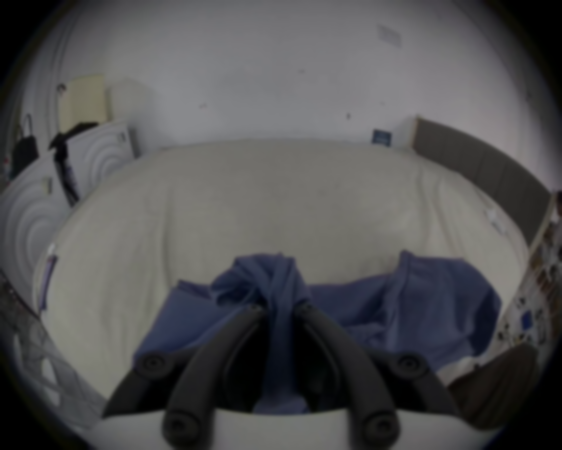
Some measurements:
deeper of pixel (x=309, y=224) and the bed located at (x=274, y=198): The bed located at (x=274, y=198)
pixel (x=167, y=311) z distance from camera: 0.139 metres
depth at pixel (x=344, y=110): 0.912 metres
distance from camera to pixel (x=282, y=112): 0.923 metres
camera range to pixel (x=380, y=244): 0.232 metres
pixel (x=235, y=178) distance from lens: 0.402 metres
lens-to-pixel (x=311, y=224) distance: 0.266 metres
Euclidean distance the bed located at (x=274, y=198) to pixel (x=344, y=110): 1.046 metres
